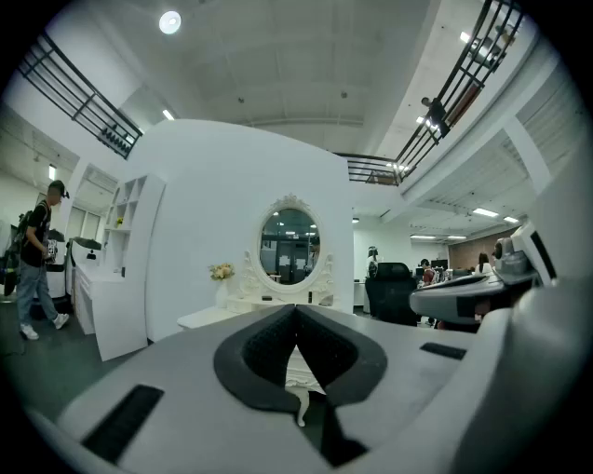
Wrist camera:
Estimate the true distance between the spot at x=299, y=321 and the spot at x=394, y=133. A rough figure will do.
599 cm
Range to the spot at x=377, y=204? A rough figure will do.
285 cm
What's the distance to the spot at x=394, y=133 from the camera position? A rough figure will do.
357 cm
Tell me how far into the scene the spot at x=401, y=158 sits, measured from the camera. A rough figure will do.
307 cm
